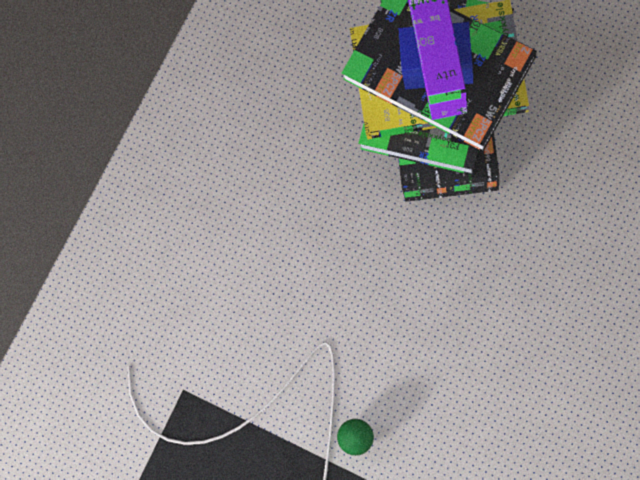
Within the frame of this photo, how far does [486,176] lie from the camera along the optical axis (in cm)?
155.7

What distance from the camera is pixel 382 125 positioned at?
1.528 meters

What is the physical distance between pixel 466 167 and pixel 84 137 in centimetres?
131.8

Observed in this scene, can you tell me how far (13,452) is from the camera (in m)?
1.646

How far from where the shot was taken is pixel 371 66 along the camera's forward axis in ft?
4.978

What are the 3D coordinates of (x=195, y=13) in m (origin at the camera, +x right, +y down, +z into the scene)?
(-0.157, -0.286, 1.719)

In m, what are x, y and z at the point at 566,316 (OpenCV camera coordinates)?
(0.289, 0.090, 1.596)

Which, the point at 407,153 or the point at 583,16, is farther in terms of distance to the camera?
the point at 583,16

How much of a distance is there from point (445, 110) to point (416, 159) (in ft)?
0.567

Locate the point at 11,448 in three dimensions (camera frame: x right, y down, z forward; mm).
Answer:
(-373, 252, 1647)

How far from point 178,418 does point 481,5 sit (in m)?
0.600

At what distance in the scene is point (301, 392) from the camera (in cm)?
161.8

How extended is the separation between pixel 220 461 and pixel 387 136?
43.2 centimetres

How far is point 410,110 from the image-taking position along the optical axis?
4.976 feet

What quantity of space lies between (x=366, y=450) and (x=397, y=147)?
350mm

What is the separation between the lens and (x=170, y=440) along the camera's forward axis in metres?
1.622

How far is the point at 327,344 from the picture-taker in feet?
5.316

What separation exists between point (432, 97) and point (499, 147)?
31.7cm

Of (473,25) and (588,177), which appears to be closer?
(473,25)

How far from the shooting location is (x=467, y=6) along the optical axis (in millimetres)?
1568
